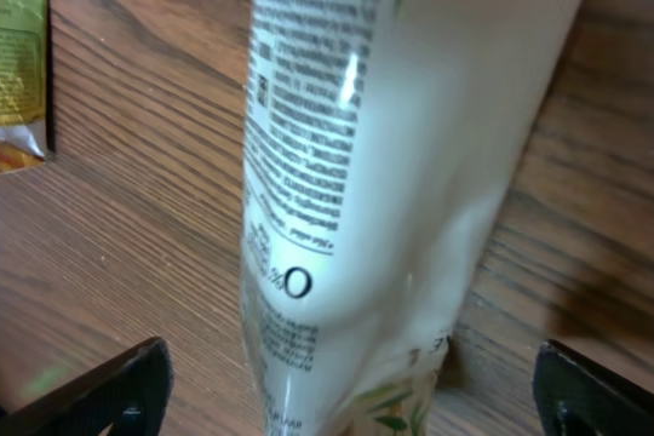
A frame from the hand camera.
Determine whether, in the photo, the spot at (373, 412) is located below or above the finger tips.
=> Below
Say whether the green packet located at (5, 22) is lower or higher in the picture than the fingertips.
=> Higher
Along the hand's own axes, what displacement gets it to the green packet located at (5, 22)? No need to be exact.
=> Left by 115 mm / up by 76 mm / forward by 72 mm
